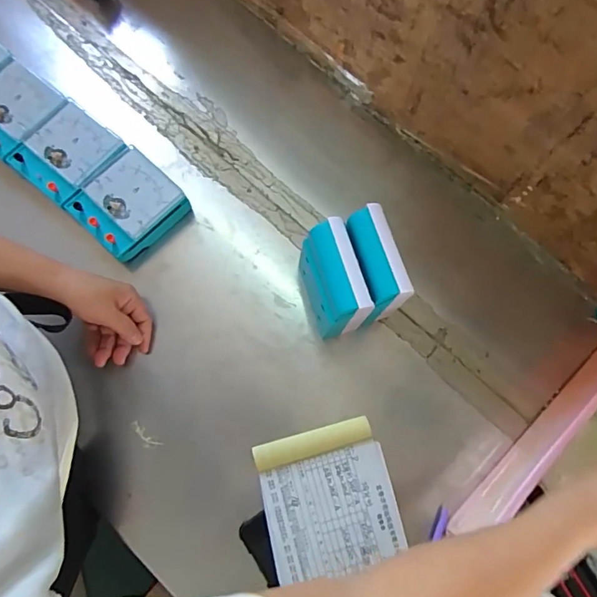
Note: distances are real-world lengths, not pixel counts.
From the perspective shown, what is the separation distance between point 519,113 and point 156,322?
0.462 meters

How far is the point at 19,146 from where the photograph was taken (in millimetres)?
560

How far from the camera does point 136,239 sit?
54.1cm

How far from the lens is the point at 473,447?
0.527 meters

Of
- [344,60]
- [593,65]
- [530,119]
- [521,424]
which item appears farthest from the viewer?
[344,60]

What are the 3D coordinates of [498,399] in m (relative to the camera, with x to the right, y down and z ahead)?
(0.240, 0.121, 0.546)

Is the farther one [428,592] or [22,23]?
[22,23]

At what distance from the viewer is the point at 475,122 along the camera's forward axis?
518 millimetres

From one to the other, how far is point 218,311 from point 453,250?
31.6cm

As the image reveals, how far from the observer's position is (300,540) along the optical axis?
473 mm

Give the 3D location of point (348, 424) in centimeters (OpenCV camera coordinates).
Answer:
(5.5, 14.0, 50.3)

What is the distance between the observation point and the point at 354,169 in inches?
24.23

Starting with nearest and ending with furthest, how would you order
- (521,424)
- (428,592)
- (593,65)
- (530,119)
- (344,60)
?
(428,592), (593,65), (530,119), (521,424), (344,60)

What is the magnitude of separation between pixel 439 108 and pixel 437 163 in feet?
0.312

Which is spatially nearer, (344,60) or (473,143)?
(473,143)

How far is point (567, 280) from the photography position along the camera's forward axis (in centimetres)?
58.1

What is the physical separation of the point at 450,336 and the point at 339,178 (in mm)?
252

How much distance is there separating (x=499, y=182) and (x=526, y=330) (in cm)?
18.8

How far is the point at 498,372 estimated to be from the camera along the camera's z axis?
0.557 meters

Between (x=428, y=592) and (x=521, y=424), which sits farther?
(x=521, y=424)

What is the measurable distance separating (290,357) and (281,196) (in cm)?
21.4

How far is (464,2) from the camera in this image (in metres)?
0.428

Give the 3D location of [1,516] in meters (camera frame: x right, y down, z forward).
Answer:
(-0.140, 0.103, 0.213)
